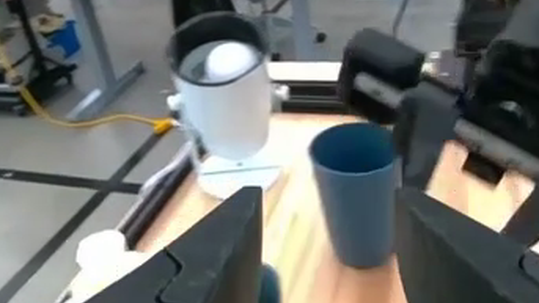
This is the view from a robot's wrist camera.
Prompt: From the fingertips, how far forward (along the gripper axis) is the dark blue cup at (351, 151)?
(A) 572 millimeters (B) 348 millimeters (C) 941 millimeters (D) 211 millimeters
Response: B

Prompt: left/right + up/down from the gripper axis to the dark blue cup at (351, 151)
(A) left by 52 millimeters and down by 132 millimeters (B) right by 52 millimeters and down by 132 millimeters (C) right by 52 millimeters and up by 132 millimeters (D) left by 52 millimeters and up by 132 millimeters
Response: B

